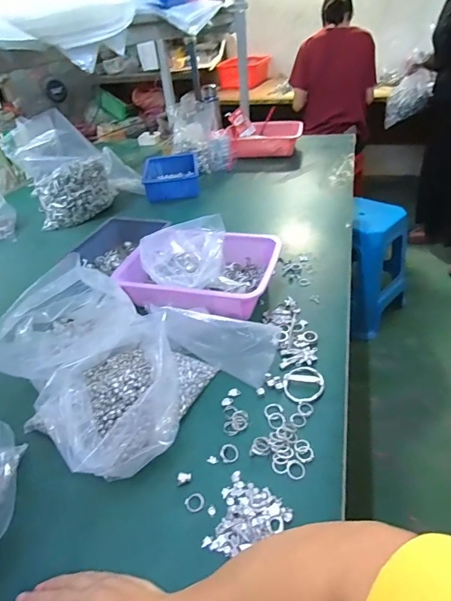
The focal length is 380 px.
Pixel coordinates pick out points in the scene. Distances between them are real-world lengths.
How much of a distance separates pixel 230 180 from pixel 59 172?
54.0 cm

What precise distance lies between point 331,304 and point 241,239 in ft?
0.755

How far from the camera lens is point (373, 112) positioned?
202.4cm

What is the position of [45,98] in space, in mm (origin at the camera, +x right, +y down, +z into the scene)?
(-788, -885, 1653)

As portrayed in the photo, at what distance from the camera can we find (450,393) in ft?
4.321

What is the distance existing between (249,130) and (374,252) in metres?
0.685

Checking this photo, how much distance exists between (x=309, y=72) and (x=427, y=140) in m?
0.714

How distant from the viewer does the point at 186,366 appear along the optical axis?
0.585 metres

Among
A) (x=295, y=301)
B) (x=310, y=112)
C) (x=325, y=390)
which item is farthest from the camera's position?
(x=310, y=112)

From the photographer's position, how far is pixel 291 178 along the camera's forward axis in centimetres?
131.1

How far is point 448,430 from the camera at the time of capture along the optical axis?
1.230 m

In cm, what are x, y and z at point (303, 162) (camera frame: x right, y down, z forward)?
(28.6, -50.3, 138.2)

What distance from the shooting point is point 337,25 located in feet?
6.250

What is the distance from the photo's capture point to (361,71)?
1885 millimetres

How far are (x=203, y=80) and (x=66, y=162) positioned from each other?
1.873 m

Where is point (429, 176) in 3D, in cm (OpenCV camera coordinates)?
(114.1, -69.7, 211.7)

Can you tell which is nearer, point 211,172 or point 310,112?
point 211,172

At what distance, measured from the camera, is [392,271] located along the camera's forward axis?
167.5 centimetres

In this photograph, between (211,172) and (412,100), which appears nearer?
(211,172)

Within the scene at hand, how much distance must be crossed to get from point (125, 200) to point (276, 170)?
1.763ft

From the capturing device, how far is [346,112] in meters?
1.941

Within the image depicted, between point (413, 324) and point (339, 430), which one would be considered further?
point (413, 324)

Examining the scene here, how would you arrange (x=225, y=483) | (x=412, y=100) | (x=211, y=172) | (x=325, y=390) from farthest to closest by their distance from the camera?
1. (x=412, y=100)
2. (x=211, y=172)
3. (x=325, y=390)
4. (x=225, y=483)
